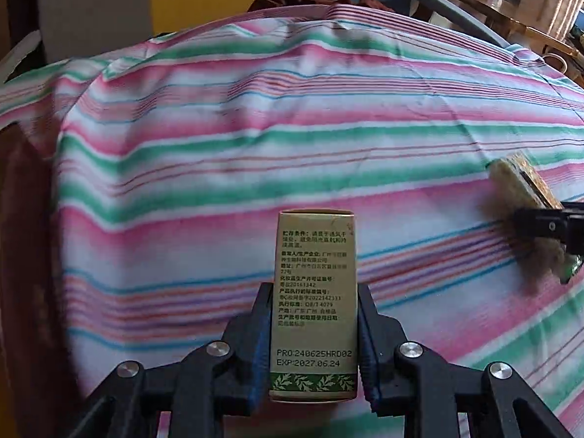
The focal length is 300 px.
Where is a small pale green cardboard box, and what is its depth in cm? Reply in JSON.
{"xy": [314, 304], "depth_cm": 9.7}
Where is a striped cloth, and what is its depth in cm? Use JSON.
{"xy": [264, 141], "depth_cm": 20.0}
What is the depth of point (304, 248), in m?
0.11
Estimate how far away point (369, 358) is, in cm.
7.8
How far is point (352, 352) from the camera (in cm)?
9.0
